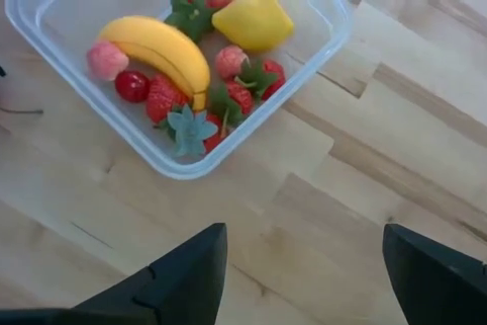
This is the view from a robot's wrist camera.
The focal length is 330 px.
**Question:** To reach the strawberry at pixel [167, 96], how far do I go left or right, up or down, forward or back?
A: 0.096 m to the left / 0.030 m up / 0.148 m forward
B: 0.096 m to the right / 0.030 m down / 0.148 m forward
C: 0.096 m to the left / 0.030 m down / 0.148 m forward
D: 0.096 m to the right / 0.030 m up / 0.148 m forward
**Answer:** A

**Question:** To reach the banana, how far do I go left or right, up or down, forward or back?
A: 0.106 m to the left / 0.066 m up / 0.163 m forward
B: 0.106 m to the left / 0.066 m down / 0.163 m forward
C: 0.106 m to the right / 0.066 m down / 0.163 m forward
D: 0.106 m to the right / 0.066 m up / 0.163 m forward
**Answer:** A

